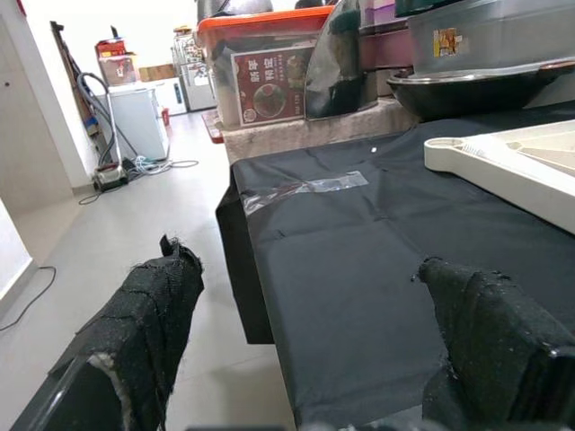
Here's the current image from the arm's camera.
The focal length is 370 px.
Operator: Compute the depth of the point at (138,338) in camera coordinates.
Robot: 7 cm
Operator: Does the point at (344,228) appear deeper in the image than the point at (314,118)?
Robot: Nope
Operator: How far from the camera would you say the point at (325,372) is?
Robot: 22 cm
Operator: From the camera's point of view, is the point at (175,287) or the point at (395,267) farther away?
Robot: The point at (395,267)
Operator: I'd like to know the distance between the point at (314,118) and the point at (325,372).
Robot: 84 cm
